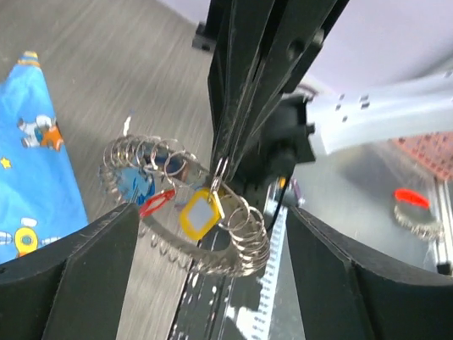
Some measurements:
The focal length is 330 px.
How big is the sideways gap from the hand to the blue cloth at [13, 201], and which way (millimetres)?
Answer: 202 millimetres to the left
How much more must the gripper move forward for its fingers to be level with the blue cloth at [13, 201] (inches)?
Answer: around 4 inches
